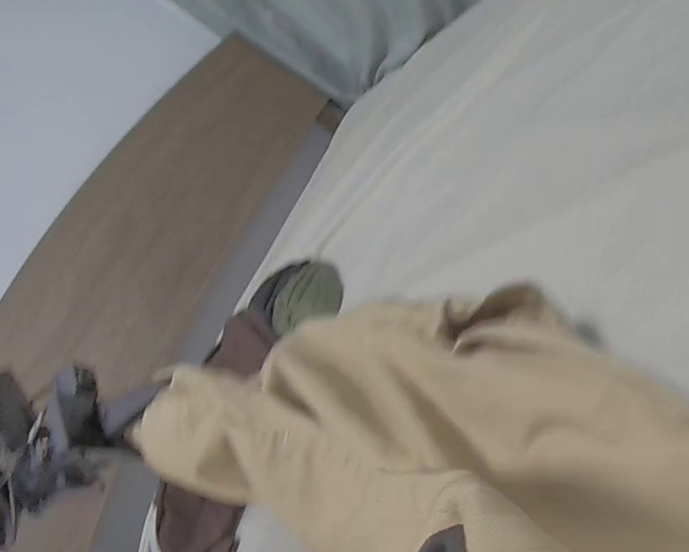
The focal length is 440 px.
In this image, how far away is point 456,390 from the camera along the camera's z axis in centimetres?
18.5

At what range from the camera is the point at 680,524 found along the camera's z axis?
3.83 inches

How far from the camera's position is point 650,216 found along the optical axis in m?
0.201

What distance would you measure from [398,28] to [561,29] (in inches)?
33.47

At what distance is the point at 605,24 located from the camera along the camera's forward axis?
369 mm

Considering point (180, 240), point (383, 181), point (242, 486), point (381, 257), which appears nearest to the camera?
point (242, 486)

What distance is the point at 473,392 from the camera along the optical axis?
177 mm

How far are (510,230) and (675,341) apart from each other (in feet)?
0.566

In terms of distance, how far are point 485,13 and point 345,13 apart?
0.527 m

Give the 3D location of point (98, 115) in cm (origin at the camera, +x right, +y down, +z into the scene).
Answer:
(-70.3, -44.0, 117.1)

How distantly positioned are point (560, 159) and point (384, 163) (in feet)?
1.392

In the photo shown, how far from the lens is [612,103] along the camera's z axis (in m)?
0.287

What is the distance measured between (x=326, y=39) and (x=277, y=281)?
97.6 centimetres

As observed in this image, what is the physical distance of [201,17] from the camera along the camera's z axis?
4.456ft

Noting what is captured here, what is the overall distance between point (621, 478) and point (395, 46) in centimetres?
135.0

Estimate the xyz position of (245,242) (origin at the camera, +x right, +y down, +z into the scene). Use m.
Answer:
(-0.267, -0.089, 1.211)

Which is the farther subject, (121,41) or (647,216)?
(121,41)

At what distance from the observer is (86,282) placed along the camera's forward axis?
3.208 feet

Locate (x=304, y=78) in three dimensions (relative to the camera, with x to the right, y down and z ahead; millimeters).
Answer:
(-152, -647, 1428)

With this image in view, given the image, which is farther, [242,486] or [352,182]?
[352,182]

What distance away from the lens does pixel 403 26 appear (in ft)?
3.847

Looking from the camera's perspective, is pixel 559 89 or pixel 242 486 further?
pixel 559 89

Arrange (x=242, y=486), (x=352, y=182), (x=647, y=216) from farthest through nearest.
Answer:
(x=352, y=182) > (x=242, y=486) > (x=647, y=216)
